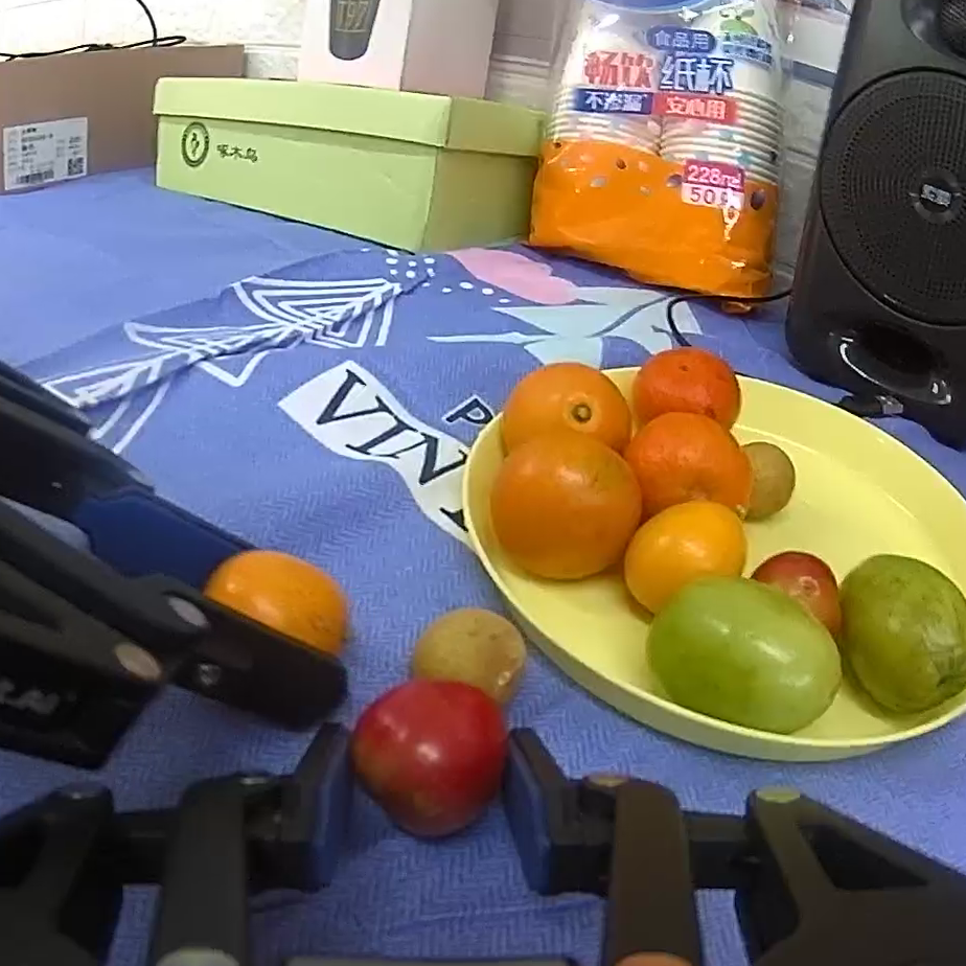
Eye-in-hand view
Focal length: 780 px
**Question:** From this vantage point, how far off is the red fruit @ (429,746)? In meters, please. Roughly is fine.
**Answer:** 0.13

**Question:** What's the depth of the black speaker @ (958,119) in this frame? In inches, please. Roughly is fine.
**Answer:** 9

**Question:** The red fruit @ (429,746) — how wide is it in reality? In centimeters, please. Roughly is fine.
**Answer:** 3

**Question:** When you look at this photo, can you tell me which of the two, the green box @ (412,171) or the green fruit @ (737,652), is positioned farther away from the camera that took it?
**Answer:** green box

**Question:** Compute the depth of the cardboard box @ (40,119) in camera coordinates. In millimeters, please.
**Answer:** 517

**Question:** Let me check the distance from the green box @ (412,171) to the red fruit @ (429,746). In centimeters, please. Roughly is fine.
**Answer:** 36

